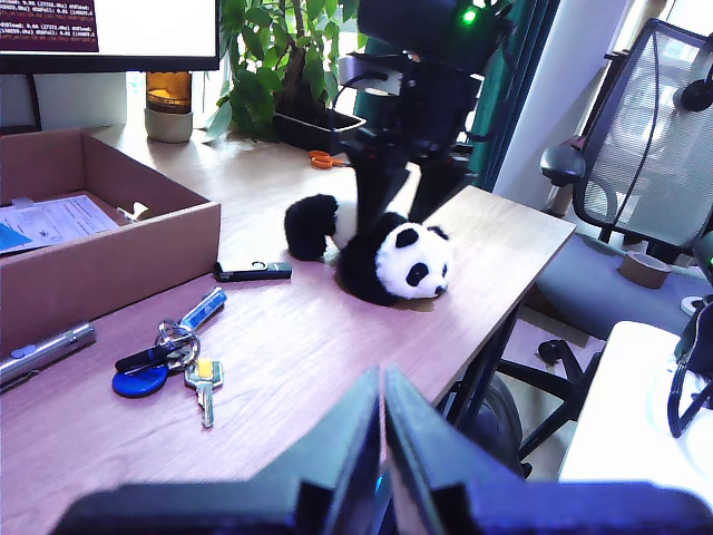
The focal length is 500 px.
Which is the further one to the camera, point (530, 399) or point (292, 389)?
point (530, 399)

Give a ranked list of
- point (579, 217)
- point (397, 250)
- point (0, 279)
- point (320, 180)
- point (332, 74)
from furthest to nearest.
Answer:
point (579, 217) → point (332, 74) → point (320, 180) → point (397, 250) → point (0, 279)

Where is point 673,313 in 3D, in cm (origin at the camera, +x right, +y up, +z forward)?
(70.2, -8.4, 117.0)

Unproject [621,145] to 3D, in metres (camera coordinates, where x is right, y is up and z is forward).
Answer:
(0.686, 0.360, 1.379)

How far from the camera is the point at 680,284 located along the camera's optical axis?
130.9cm

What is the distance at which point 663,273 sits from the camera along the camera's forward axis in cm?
122.7

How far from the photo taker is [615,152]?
1.391 metres

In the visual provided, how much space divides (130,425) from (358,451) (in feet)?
0.849

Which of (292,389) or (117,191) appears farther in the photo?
(117,191)

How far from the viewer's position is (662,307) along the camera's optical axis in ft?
3.899

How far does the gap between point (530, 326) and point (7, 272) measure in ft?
5.853

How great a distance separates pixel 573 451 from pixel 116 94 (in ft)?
2.383

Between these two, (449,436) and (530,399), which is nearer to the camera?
(449,436)

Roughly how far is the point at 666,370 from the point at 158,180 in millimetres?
525

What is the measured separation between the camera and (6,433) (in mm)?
280

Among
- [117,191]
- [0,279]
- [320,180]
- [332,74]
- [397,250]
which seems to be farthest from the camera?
[332,74]

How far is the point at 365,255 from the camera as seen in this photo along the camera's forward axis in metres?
0.462

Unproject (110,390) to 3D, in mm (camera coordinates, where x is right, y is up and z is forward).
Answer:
(-162, -72, 319)

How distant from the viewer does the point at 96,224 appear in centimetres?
48.0

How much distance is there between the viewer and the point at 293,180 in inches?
27.12

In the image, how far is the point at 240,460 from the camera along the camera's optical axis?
0.964ft

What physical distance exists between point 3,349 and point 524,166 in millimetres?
1671

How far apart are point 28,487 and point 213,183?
432mm
